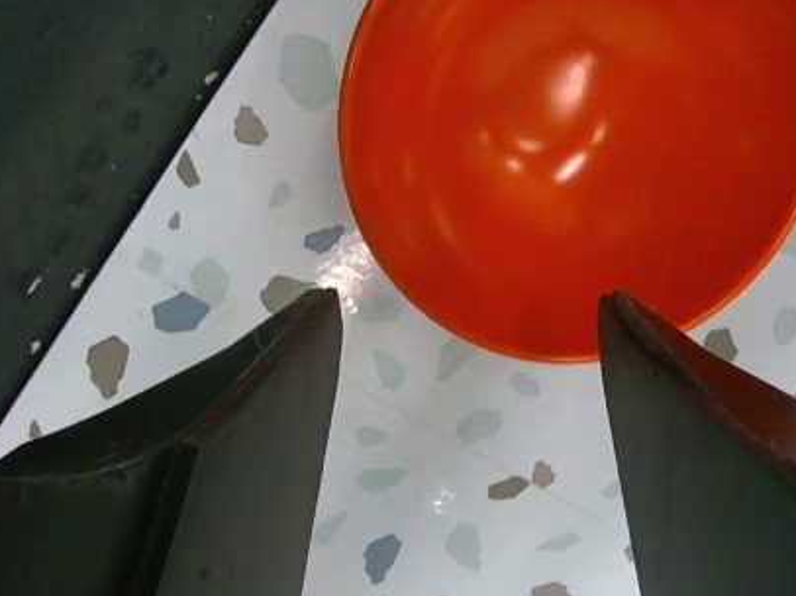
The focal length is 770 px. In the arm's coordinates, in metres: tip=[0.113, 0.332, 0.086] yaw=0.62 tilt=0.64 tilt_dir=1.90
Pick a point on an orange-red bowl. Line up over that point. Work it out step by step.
Orange-red bowl: pixel (585, 95)
Spot straight below the gripper: (440, 262)
Error right in the image ~ 0.042 m
Error up in the image ~ 0.034 m
Image right, in the arm's axes = (cos(yaw), sin(yaw)) = (cos(0.62), sin(0.62)) = (0.814, 0.581)
Image up, in the arm's axes = (-sin(yaw), cos(yaw)) = (-0.581, 0.814)
Move = error right * image right + error up * image up = 0.042 * (0.814, 0.581) + 0.034 * (-0.581, 0.814) = (0.014, 0.052) m
Target = tip + move = (0.113, 0.332) + (0.014, 0.052) = (0.127, 0.384) m
Length of the move = sqrt(0.014**2 + 0.052**2) = 0.054 m
Lined up to begin with (within 0.02 m)? 0.054 >= 0.02, so no
